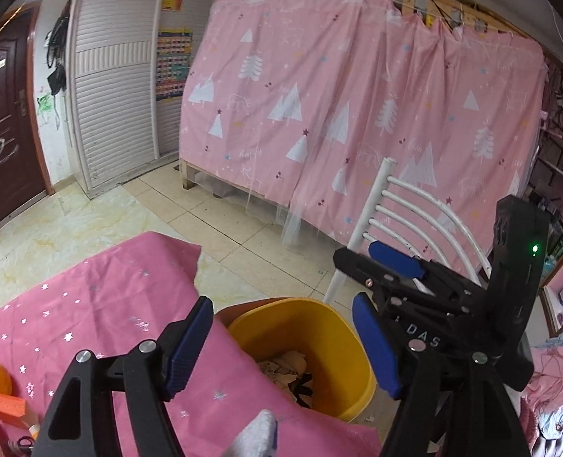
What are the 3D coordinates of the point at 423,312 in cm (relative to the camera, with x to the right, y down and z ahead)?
(8.4, 4.9, 11.7)

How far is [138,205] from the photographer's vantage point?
154.3 centimetres

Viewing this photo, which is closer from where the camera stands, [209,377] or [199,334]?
[199,334]

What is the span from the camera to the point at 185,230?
1.419 m

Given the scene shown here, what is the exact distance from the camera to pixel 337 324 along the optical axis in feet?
1.242

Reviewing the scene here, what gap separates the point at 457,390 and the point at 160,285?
0.281 meters

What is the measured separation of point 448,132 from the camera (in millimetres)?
802

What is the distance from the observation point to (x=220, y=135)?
1.350 metres

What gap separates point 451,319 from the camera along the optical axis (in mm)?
112

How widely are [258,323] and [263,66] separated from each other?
128.2 centimetres

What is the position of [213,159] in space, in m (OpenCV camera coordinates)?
(-0.435, -0.446, 1.444)

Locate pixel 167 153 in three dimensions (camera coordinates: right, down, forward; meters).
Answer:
(-1.117, -0.750, 2.076)

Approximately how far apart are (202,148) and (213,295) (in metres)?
0.950

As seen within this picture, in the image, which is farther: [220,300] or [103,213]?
[103,213]

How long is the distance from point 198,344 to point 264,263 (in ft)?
4.017

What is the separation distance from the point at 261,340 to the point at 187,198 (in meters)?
1.503

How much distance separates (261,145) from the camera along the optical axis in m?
1.260

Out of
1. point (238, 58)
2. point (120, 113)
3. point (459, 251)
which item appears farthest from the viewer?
point (120, 113)

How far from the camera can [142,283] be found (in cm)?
24.1

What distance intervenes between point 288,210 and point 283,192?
0.106m

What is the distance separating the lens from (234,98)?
1227mm

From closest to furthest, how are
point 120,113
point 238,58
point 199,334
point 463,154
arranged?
point 199,334 → point 463,154 → point 238,58 → point 120,113

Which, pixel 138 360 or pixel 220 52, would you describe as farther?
pixel 220 52
